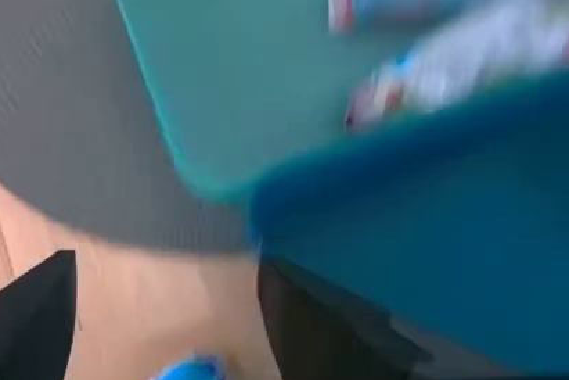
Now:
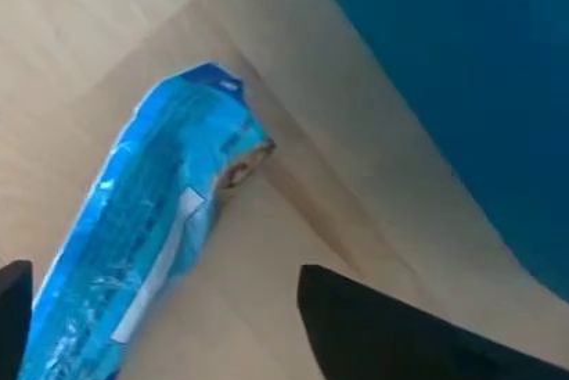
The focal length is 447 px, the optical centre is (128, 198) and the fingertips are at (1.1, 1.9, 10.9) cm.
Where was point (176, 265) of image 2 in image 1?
out of view
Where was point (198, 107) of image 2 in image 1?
out of view
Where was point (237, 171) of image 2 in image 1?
out of view
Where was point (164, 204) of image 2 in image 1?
out of view
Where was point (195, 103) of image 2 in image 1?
out of view
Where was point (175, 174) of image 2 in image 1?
out of view
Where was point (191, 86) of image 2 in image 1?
[196, 371]
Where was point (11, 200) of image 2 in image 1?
out of view
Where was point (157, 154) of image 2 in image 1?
out of view
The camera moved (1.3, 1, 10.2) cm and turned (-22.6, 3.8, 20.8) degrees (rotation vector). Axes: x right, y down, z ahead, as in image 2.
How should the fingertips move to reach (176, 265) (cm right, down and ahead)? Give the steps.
Same point in image 1: out of view, so can't triangulate
Depth by eye ≈ 12.4 cm
Right of the camera = (x - centre x) · depth / focal length = (176 - 128) · 12.4 / 447 = 1.3 cm
Down from the camera = (y - centre y) · depth / focal length = (265 - 198) · 12.4 / 447 = 1.9 cm
From the fingertips = (right, down, depth) - fingertips = (1.3, 1.9, 12.4) - (1.1, 1.9, 10.9) = (0.2, 0.0, 1.5) cm
Would closing now pinch that exact spot? maybe
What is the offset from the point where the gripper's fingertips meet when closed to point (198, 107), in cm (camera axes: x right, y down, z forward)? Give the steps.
Same point in image 1: out of view, so can't triangulate
Depth by eye ≈ 11.0 cm
Right of the camera = (x - centre x) · depth / focal length = (198 - 128) · 11.0 / 447 = 1.7 cm
Down from the camera = (y - centre y) · depth / focal length = (107 - 198) · 11.0 / 447 = -2.2 cm
From the fingertips = (right, down, depth) - fingertips = (1.7, -2.2, 11.0) - (1.1, 1.9, 10.9) = (0.6, -4.1, 0.1) cm
Would closing now pinch that exact spot? no
